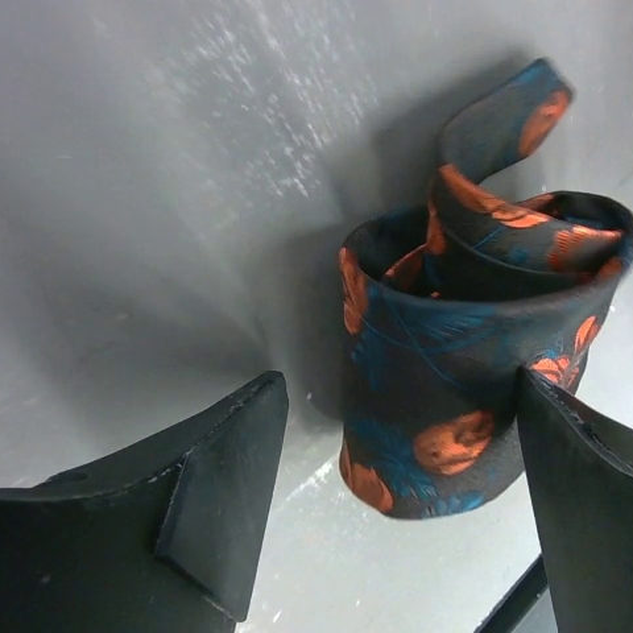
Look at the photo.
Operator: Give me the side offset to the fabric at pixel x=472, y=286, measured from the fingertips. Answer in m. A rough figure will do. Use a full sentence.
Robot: The off-center distance of the fabric at pixel x=472, y=286 from the gripper centerline is 0.02 meters right.
